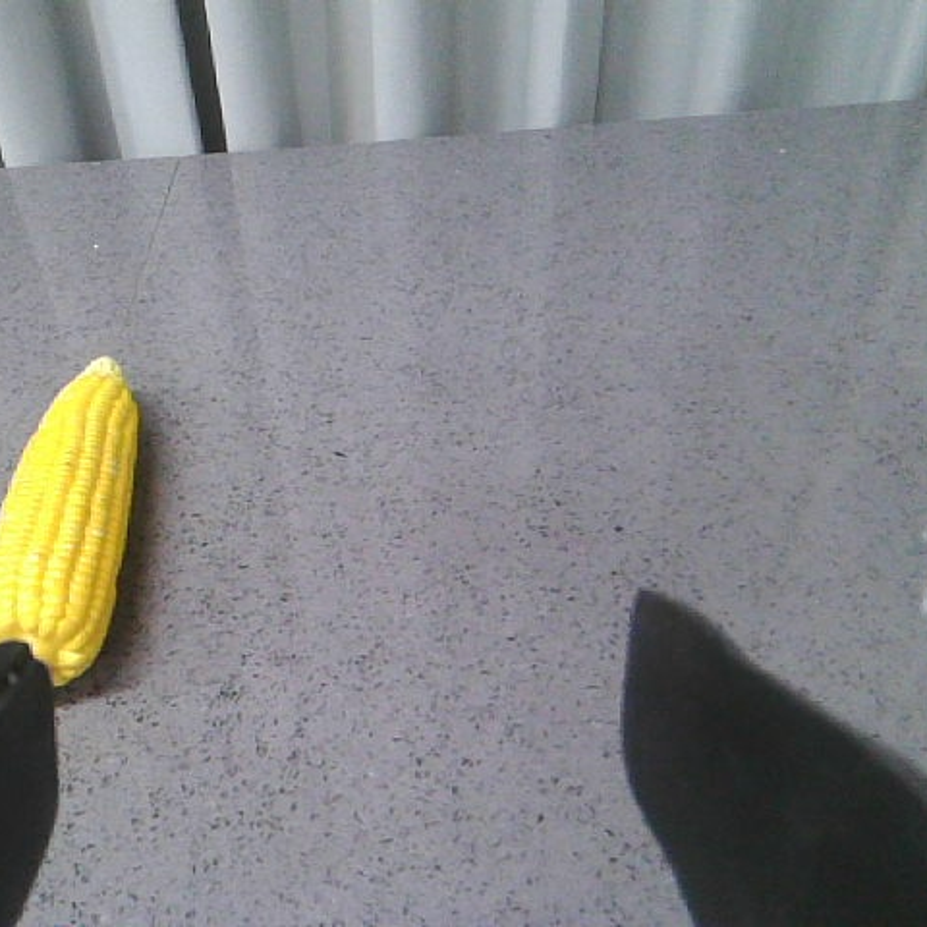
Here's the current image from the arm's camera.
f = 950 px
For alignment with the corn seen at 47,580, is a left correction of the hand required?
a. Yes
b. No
a
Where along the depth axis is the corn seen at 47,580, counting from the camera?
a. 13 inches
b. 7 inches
a
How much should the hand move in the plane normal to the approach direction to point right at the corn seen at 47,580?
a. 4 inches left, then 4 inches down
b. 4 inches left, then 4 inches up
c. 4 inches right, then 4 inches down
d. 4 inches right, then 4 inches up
a
